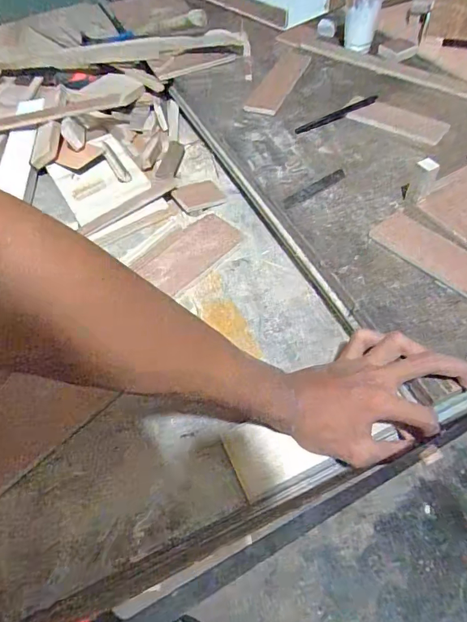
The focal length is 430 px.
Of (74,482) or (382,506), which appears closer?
(74,482)

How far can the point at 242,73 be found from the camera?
687 millimetres

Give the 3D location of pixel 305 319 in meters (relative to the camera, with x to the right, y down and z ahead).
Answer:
(0.080, 0.010, 0.478)

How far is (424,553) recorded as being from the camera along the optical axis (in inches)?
40.16

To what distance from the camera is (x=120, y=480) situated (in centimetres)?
39.3

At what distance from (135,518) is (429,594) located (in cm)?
91.9

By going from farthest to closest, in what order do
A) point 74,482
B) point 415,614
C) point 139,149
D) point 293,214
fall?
1. point 415,614
2. point 139,149
3. point 293,214
4. point 74,482

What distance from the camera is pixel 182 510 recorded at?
37.3 centimetres

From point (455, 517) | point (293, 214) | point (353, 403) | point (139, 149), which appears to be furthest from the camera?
point (455, 517)

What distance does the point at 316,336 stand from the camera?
464 millimetres

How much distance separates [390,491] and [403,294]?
0.857 metres

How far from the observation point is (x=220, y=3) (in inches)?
33.19

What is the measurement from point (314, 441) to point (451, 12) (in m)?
0.706

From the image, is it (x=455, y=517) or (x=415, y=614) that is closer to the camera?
(x=415, y=614)

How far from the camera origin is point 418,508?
3.523 feet

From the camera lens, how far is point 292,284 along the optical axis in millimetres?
505

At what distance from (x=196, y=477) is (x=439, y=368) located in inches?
9.02

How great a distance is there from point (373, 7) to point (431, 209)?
0.395m

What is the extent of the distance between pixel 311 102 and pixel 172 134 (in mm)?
222

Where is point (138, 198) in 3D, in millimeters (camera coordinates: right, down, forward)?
(-127, -152, 571)

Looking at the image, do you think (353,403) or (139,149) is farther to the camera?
(139,149)

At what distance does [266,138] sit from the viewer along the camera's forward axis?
0.589 meters

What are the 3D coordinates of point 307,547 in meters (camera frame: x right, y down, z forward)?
(0.181, 0.578, 1.055)
